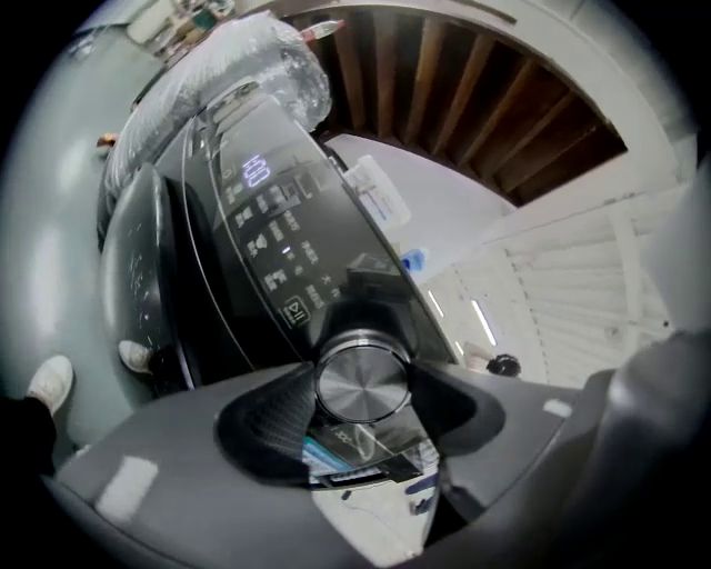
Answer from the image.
Where in the image can you see the lit display? column 257, row 169
Find the dial and give the pixel. column 361, row 382
